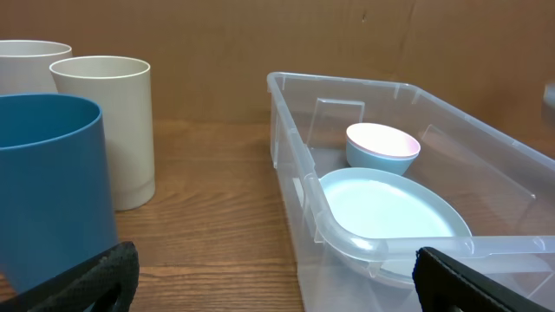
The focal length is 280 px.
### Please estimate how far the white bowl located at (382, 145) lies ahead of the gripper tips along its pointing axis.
Approximately 33.6 cm.

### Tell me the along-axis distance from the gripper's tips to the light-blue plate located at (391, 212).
Still 23.2 cm.

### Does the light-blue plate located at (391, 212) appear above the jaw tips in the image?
Yes.

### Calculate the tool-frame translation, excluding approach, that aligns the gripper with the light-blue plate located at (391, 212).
The alignment correction needed for the light-blue plate located at (391, 212) in the end effector's frame is 15.0 cm right and 15.8 cm down.

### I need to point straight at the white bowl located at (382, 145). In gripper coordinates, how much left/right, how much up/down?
The in-plane displacement from the gripper axis to the white bowl located at (382, 145) amounts to 16.4 cm right and 10.6 cm down.

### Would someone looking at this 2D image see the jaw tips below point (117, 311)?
No.

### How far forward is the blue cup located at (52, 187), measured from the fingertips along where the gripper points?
The blue cup located at (52, 187) is 8.2 cm ahead.

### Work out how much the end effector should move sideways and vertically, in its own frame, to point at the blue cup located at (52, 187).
The alignment correction needed for the blue cup located at (52, 187) in the gripper's own frame is 14.6 cm left and 2.5 cm down.

